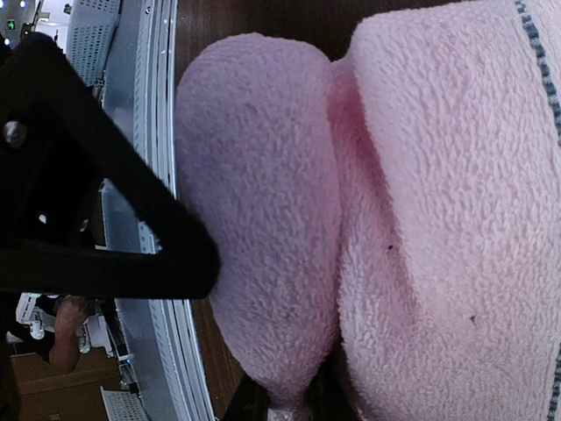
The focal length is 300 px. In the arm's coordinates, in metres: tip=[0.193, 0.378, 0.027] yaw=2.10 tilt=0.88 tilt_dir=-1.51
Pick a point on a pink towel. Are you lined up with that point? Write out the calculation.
Pink towel: at (374, 190)
Going straight down, the gripper lands at: (329, 346)
Error right in the picture ~ 0.029 m
Error up in the picture ~ 0.059 m
Picture right, in the arm's axes = (cos(yaw), sin(yaw)) = (cos(2.10), sin(2.10)) = (-0.505, 0.863)
Picture up, in the arm's axes = (-sin(yaw), cos(yaw)) = (-0.863, -0.505)
Move = error right * picture right + error up * picture up = 0.029 * (-0.505, 0.863) + 0.059 * (-0.863, -0.505) = (-0.066, -0.005) m
Goal = tip + move = (0.193, 0.378) + (-0.066, -0.005) = (0.127, 0.373) m
Distance to move = sqrt((-0.066)**2 + (-0.005)**2) = 0.066 m
Lined up (within 0.02 m)? 0.066 >= 0.02, so no
